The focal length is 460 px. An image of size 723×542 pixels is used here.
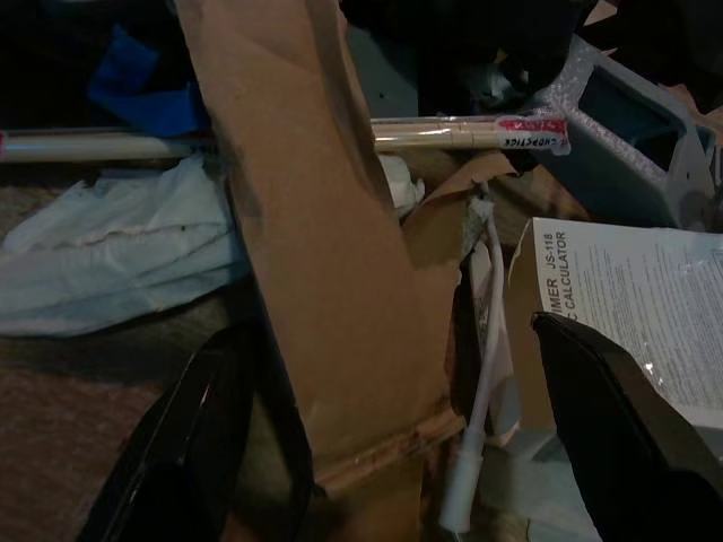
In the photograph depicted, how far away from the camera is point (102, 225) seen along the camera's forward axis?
0.322ft

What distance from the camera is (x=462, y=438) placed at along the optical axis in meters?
0.11

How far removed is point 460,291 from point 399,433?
59mm

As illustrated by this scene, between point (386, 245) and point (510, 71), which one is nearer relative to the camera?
point (386, 245)

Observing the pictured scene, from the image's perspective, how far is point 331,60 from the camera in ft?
0.34

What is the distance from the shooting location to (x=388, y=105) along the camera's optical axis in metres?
0.14

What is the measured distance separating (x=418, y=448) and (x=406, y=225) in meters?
0.06

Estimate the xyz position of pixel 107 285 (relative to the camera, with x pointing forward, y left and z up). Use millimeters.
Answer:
(95, 53, -4)

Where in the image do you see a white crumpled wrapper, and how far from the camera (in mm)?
[125, 254], 95 mm

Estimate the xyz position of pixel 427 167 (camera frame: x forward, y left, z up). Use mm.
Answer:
(131, -19, 28)

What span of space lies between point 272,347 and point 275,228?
0.02m

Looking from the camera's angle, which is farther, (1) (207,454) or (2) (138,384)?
(2) (138,384)

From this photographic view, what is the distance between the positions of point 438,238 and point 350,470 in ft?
0.21

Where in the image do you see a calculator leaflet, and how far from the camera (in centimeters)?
(637,316), 12.1 centimeters

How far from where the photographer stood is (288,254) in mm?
90

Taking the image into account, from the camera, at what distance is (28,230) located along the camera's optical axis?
100mm

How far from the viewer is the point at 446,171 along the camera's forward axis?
0.13 m

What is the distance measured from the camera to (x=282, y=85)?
0.10 metres

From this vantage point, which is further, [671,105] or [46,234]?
[671,105]

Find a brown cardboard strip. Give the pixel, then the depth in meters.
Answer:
(321, 282), 0.093 meters

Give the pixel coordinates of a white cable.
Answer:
(486,378)
